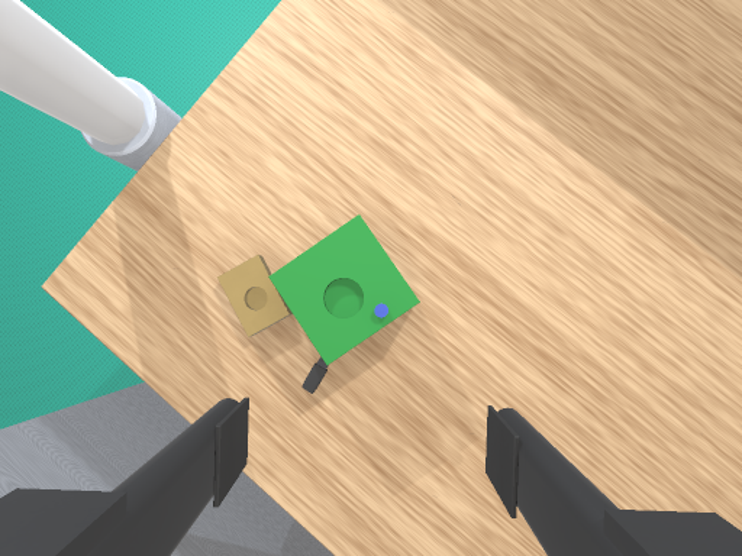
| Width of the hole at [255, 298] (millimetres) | 26 |
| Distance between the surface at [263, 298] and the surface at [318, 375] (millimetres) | 102 |
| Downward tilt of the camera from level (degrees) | 85 |
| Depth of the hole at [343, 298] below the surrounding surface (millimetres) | 7 |
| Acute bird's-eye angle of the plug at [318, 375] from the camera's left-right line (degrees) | 60 |
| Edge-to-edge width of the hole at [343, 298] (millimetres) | 39 |
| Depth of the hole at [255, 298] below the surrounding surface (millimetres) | 7 |
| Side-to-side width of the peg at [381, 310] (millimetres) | 13 |
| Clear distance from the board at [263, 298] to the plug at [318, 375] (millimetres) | 55 |
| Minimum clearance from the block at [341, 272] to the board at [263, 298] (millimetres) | 10 |
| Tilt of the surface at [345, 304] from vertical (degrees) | 90 |
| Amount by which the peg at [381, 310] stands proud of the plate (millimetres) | 6 |
